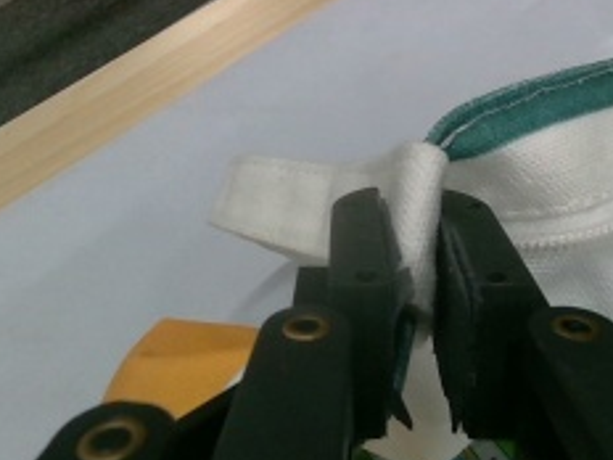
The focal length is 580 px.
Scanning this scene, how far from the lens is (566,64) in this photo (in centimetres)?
32.9

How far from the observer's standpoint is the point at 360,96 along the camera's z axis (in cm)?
33.5

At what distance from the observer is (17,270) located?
31.4 centimetres

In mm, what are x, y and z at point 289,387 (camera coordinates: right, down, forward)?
(-2, 17, 63)

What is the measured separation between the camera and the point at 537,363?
0.067 metres

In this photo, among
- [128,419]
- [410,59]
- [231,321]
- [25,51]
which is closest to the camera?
[128,419]

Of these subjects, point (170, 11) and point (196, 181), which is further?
point (170, 11)

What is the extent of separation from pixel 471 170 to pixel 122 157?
0.257 m

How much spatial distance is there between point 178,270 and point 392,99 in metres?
0.154

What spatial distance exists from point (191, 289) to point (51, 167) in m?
0.136

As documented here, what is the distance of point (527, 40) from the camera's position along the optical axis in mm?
339

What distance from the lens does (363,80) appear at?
1.112 feet

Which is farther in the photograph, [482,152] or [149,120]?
[149,120]

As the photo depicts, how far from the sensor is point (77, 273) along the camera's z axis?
1.016 ft

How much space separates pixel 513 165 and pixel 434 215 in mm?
34

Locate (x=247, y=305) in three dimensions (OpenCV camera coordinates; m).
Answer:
(-0.029, 0.037, 0.294)

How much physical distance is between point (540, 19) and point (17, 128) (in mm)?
341

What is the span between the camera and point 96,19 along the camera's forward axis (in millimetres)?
1342

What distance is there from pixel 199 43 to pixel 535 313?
1.190 feet

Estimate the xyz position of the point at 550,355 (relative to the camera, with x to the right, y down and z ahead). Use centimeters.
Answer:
(2.8, 1.4, 6.4)

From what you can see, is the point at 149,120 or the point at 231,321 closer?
the point at 231,321

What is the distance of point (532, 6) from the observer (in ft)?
1.146

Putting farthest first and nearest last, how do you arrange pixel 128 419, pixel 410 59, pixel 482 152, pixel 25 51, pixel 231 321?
pixel 25 51, pixel 410 59, pixel 231 321, pixel 482 152, pixel 128 419
